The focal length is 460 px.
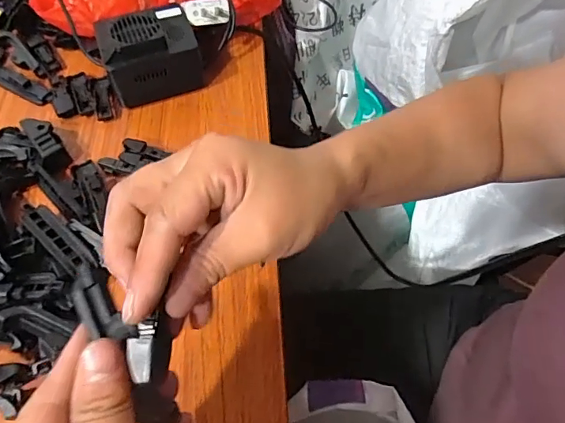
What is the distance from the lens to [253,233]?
7.67 inches

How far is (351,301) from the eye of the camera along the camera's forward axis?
50.6cm

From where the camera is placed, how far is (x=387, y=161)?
25.8cm

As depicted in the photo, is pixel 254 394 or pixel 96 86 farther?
pixel 96 86

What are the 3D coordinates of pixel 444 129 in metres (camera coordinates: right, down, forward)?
(0.107, -0.055, 0.292)

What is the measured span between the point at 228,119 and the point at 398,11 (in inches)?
8.08

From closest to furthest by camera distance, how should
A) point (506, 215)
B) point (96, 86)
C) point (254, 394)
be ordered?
1. point (254, 394)
2. point (96, 86)
3. point (506, 215)

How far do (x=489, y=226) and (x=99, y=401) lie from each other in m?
0.542

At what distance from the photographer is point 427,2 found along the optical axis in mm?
401

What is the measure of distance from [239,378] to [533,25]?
23.32 inches

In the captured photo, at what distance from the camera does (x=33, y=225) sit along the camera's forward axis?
1.019 ft

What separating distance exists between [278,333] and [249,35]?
284 mm

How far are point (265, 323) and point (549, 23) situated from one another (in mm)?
572

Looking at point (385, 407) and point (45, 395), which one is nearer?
point (45, 395)

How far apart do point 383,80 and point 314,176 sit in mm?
331

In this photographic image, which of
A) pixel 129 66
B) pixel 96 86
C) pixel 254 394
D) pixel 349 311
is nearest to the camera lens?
pixel 254 394

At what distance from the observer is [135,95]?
0.378 metres

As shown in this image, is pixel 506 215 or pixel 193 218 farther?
pixel 506 215

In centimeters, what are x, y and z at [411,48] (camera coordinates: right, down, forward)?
(12.5, -16.0, 42.2)

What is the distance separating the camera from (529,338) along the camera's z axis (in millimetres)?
255

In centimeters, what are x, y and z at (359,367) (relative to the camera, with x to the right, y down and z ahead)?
(7.7, 14.8, 46.5)

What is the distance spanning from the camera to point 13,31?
0.427m

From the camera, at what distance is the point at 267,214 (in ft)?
0.638
